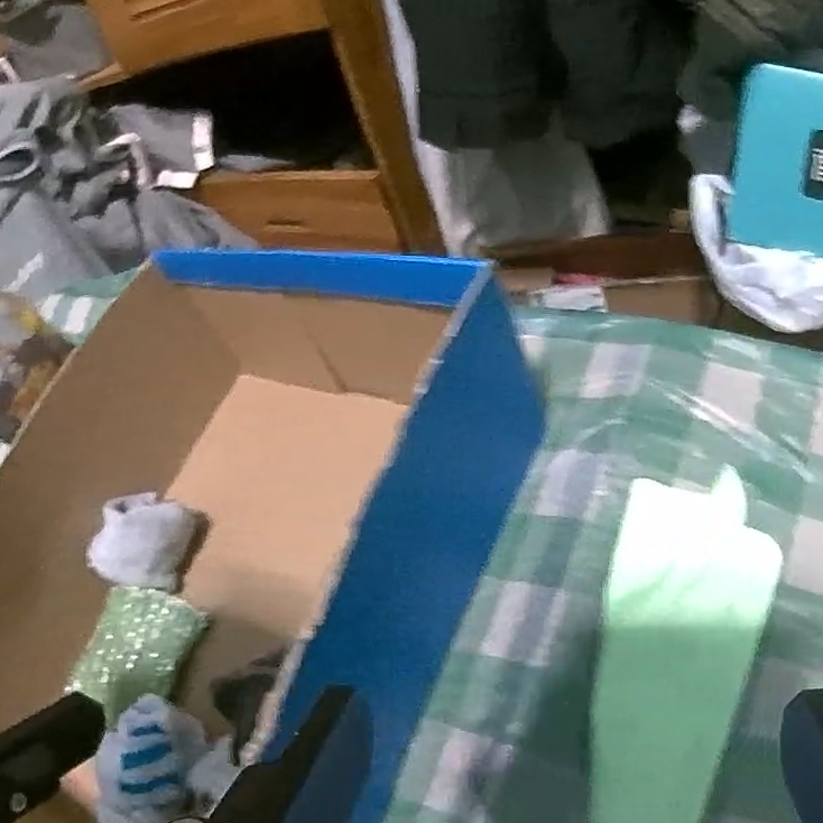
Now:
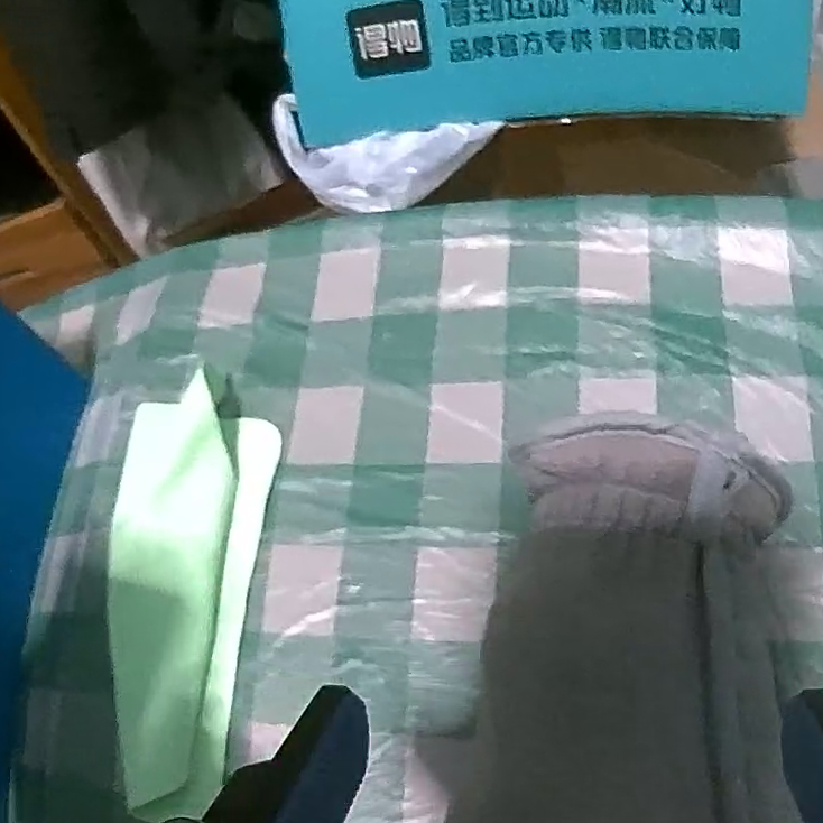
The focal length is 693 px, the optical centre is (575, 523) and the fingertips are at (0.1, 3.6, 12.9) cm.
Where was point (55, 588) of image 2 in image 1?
[506, 635]
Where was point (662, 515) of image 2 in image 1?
out of view
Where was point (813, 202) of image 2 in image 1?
out of view
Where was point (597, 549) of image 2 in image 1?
out of view
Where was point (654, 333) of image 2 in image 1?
out of view
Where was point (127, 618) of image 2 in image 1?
[623, 695]
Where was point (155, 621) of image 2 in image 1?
[666, 704]
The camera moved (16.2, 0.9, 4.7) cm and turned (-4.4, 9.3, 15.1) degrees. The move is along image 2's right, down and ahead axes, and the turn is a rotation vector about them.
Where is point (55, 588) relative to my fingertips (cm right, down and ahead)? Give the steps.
In image 1: (506, 635)
Lens distortion: too large to triangulate
Estimated depth ≈ 24.0 cm
Right of the camera ≈ -22.8 cm
Down from the camera ≈ 2.8 cm
From the fingertips = (right, down, depth) - fingertips = (-22.8, 2.8, 24.0) - (0.1, 3.6, 12.9) = (-22.9, -0.8, 11.1) cm
Would closing now pinch that exact spot? no
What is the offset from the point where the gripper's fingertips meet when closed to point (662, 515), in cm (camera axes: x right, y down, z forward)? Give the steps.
In image 1: out of view, so can't triangulate
Estimated depth ≈ 19.8 cm
Right of the camera = (x - centre x) · depth / focal length = (662 - 575) · 19.8 / 693 = 2.5 cm
Down from the camera = (y - centre y) · depth / focal length = (515 - 523) · 19.8 / 693 = -0.2 cm
From the fingertips = (right, down, depth) - fingertips = (2.5, -0.2, 19.8) - (0.1, 3.6, 12.9) = (2.4, -3.8, 6.9) cm
Would closing now pinch that exact spot? no
